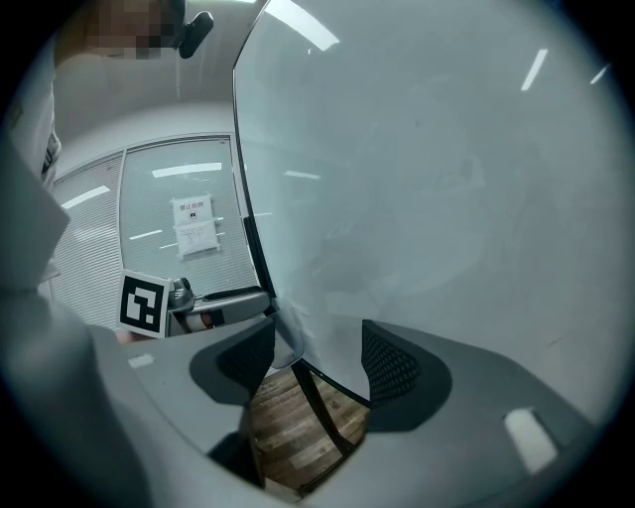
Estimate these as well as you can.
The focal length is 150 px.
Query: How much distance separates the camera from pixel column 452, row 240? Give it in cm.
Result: Approx. 6 centimeters.
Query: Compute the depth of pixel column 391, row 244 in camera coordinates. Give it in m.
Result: Approx. 0.09 meters.
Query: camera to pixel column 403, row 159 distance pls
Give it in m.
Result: Approx. 0.07 meters.
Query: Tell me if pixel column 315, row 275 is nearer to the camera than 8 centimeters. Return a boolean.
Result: False
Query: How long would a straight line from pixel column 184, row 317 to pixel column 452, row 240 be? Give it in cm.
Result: Approx. 25 centimeters.
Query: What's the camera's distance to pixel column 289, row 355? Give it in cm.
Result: Approx. 20 centimeters.
